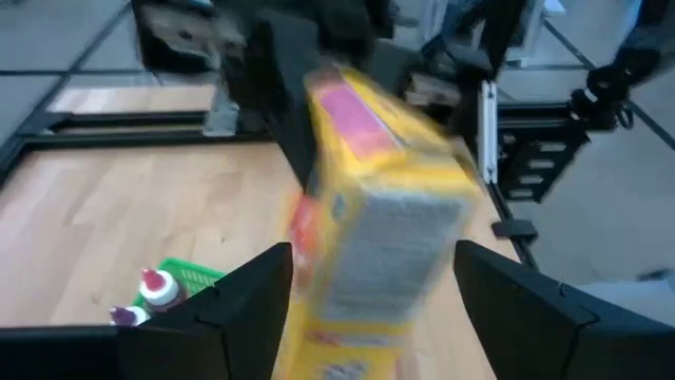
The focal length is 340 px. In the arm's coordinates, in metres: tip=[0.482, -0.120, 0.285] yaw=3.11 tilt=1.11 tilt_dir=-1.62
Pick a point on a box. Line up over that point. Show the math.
Box: pixel (371, 211)
Going straight down, the gripper lands at: (372, 253)
Gap right in the picture: about -0.003 m
Gap up in the picture: about -0.005 m (measured parallel to the ground, though from here the point appears above the landing spot)
Picture right, in the arm's axes = (cos(yaw), sin(yaw)) = (cos(3.11), sin(3.11)) = (-1.000, 0.032)
Picture up, in the arm's axes = (-sin(yaw), cos(yaw)) = (-0.032, -1.000)
Move = gap right * picture right + gap up * picture up = -0.003 * (-1.000, 0.032) + (-0.005) * (-0.032, -1.000) = (0.003, 0.005) m
Goal = tip + move = (0.482, -0.120) + (0.003, 0.005) = (0.485, -0.115) m
Distance to move = sqrt(0.003^2 + 0.005^2) = 0.006 m
Lined up already (within 0.02 m)? 0.006 < 0.02, so yes
